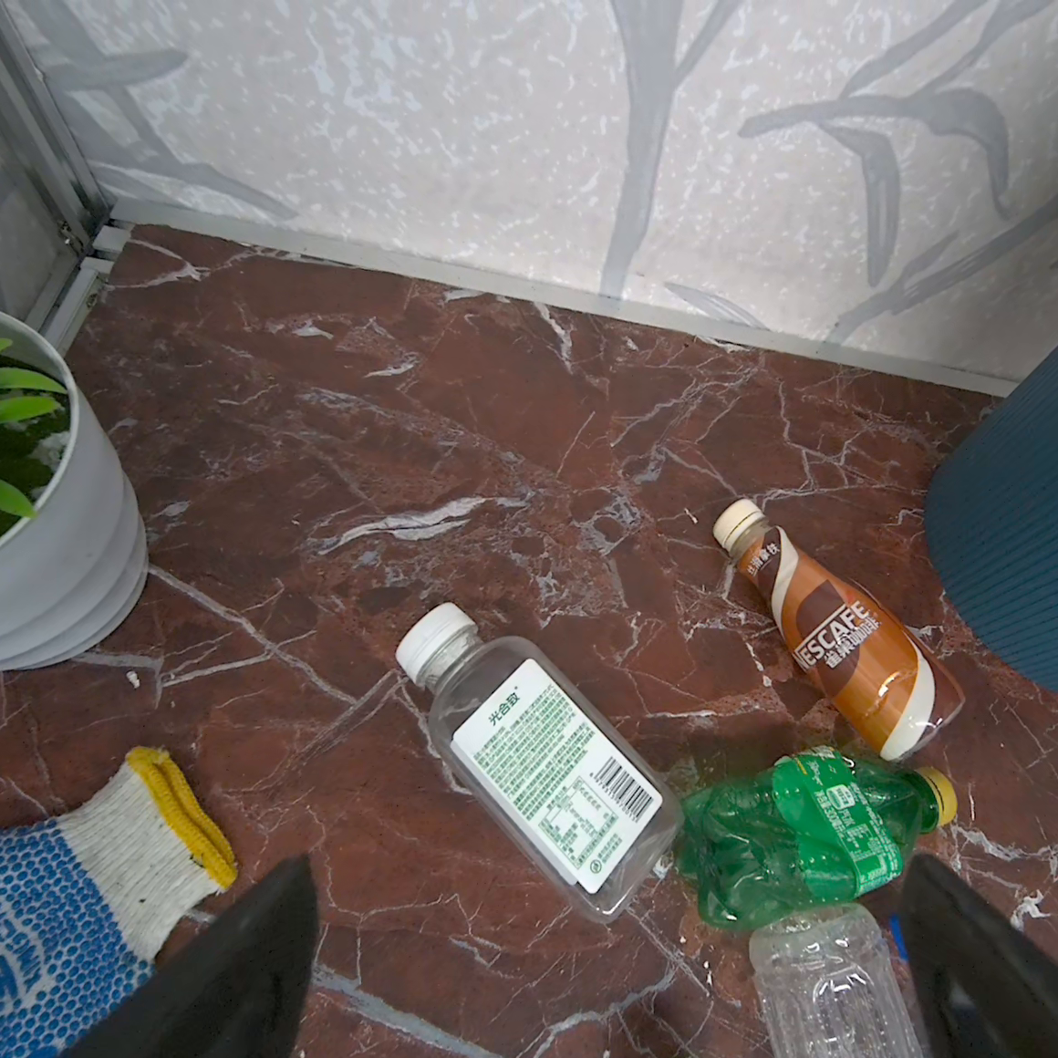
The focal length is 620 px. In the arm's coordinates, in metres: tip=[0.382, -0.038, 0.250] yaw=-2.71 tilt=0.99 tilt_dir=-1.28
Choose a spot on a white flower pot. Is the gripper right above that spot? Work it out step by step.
White flower pot: pixel (42, 595)
Spot straight below the gripper: (498, 910)
Gap right in the picture: about -0.192 m
Gap up in the picture: about 0.103 m
Picture right, in the arm's axes = (cos(yaw), sin(yaw)) = (cos(-2.71), sin(-2.71)) = (-0.908, -0.418)
Picture up, in the arm's axes = (-sin(yaw), cos(yaw)) = (0.418, -0.908)
Move = gap right * picture right + gap up * picture up = -0.192 * (-0.908, -0.418) + 0.103 * (0.418, -0.908) = (0.217, -0.013) m
Target = tip + move = (0.382, -0.038) + (0.217, -0.013) = (0.599, -0.051) m
Distance to move = sqrt(0.217^2 + (-0.013)^2) = 0.217 m
Lined up (within 0.02 m)? 0.217 >= 0.02, so no
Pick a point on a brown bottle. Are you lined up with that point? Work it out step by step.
Brown bottle: pixel (863, 655)
Spot straight below the gripper: (498, 910)
Gap right in the picture: about 0.186 m
Gap up in the picture: about 0.114 m
Picture right, in the arm's axes = (cos(yaw), sin(yaw)) = (cos(-2.71), sin(-2.71)) = (-0.908, -0.418)
Picture up, in the arm's axes = (-sin(yaw), cos(yaw)) = (0.418, -0.908)
Move = gap right * picture right + gap up * picture up = 0.186 * (-0.908, -0.418) + 0.114 * (0.418, -0.908) = (-0.121, -0.181) m
Target = tip + move = (0.382, -0.038) + (-0.121, -0.181) = (0.261, -0.219) m
Distance to move = sqrt((-0.121)^2 + (-0.181)^2) = 0.218 m
Lined up (within 0.02 m)? 0.218 >= 0.02, so no
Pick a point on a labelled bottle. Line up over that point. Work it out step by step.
Labelled bottle: pixel (523, 739)
Spot straight below the gripper: (498, 910)
Gap right in the picture: about 0.004 m
Gap up in the picture: about 0.068 m
Picture right, in the arm's axes = (cos(yaw), sin(yaw)) = (cos(-2.71), sin(-2.71)) = (-0.908, -0.418)
Picture up, in the arm's axes = (-sin(yaw), cos(yaw)) = (0.418, -0.908)
Move = gap right * picture right + gap up * picture up = 0.004 * (-0.908, -0.418) + 0.068 * (0.418, -0.908) = (0.025, -0.063) m
Target = tip + move = (0.382, -0.038) + (0.025, -0.063) = (0.407, -0.101) m
Distance to move = sqrt(0.025^2 + (-0.063)^2) = 0.068 m
Already lined up (within 0.02 m)? 0.068 >= 0.02, so no
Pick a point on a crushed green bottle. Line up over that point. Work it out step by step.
Crushed green bottle: pixel (796, 837)
Spot straight below the gripper: (498, 910)
Gap right in the picture: about 0.142 m
Gap up in the picture: about 0.028 m
Picture right, in the arm's axes = (cos(yaw), sin(yaw)) = (cos(-2.71), sin(-2.71)) = (-0.908, -0.418)
Picture up, in the arm's axes = (-sin(yaw), cos(yaw)) = (0.418, -0.908)
Move = gap right * picture right + gap up * picture up = 0.142 * (-0.908, -0.418) + 0.028 * (0.418, -0.908) = (-0.117, -0.085) m
Target = tip + move = (0.382, -0.038) + (-0.117, -0.085) = (0.265, -0.123) m
Distance to move = sqrt((-0.117)^2 + (-0.085)^2) = 0.145 m
Already lined up (within 0.02 m)? 0.145 >= 0.02, so no
